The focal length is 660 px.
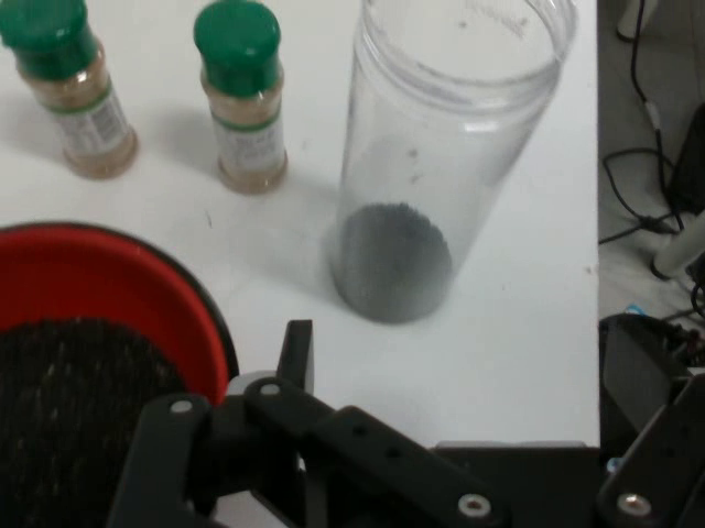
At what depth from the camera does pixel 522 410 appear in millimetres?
320

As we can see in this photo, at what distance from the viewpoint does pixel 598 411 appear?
1.061 ft

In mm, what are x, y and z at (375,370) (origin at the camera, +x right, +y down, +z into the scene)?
(10, 52, 325)

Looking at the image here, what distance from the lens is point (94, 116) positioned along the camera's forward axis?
1.034ft

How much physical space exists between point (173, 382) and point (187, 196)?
0.109 m

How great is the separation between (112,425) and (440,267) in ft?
0.488

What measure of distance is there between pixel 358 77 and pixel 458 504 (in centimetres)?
14.1

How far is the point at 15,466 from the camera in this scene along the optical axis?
0.811 feet

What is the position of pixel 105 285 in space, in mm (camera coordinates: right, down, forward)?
(-109, 10, 295)

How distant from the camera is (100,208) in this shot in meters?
0.351

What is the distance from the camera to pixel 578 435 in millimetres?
317

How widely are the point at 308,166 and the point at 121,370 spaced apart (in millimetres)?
150

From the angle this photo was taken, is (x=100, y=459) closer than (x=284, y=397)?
No

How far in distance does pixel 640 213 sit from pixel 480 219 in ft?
2.821

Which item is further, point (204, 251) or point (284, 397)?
point (204, 251)

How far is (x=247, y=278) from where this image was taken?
34.1cm

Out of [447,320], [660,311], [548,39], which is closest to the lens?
[548,39]

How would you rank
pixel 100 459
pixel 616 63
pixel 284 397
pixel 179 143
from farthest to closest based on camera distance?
1. pixel 616 63
2. pixel 179 143
3. pixel 100 459
4. pixel 284 397

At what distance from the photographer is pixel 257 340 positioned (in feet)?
1.072

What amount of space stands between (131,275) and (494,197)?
154 mm

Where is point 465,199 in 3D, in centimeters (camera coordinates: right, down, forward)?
(3.9, -2.2, 23.0)

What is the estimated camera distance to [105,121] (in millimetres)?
324

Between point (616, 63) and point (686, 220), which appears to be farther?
point (616, 63)
